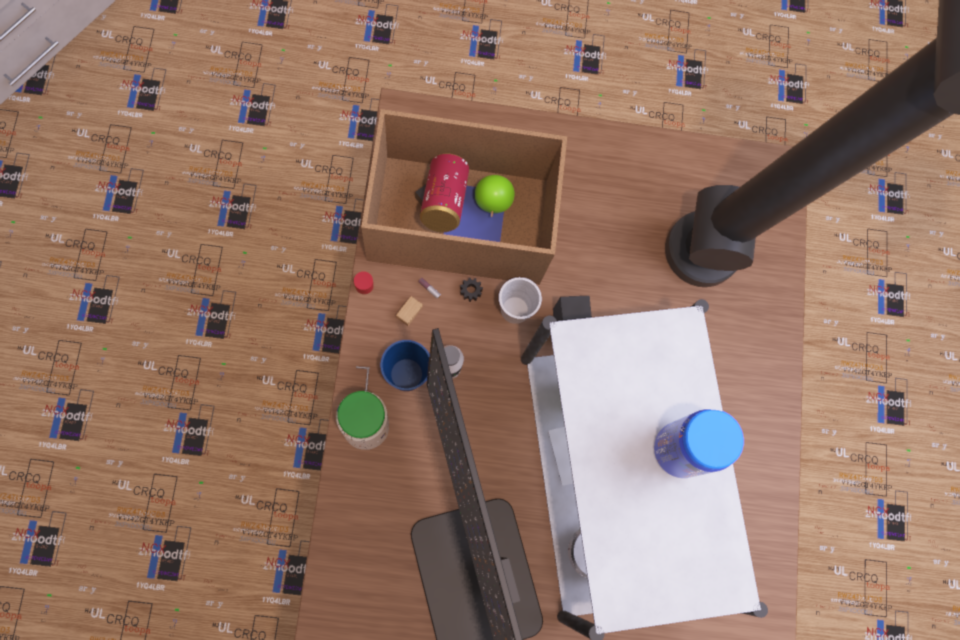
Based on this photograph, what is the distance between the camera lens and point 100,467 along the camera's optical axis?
2.16m

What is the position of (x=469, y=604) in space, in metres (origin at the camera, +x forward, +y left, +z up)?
(1.392, 0.016, -0.446)

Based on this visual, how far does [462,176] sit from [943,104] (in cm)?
75.0

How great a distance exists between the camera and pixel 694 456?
107.7 centimetres

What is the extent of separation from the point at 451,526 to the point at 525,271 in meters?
0.43

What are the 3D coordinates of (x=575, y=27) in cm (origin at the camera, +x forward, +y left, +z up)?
(254.4, -27.3, 83.7)

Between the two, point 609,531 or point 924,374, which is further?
point 924,374

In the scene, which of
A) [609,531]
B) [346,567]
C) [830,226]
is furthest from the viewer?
[830,226]

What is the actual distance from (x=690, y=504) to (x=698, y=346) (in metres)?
0.22

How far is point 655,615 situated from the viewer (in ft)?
3.82

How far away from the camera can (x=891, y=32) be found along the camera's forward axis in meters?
2.62

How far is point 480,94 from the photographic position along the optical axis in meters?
2.47

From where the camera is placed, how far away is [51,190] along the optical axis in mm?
2313

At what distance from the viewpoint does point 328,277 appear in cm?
231.3

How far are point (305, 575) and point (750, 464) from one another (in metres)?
0.75

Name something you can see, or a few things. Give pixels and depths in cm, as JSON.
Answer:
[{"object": "monitor", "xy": [450, 543], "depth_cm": 141.2}, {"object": "jar", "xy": [699, 444], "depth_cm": 108.0}]

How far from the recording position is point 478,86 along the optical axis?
247.7 cm

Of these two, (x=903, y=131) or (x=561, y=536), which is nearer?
(x=903, y=131)
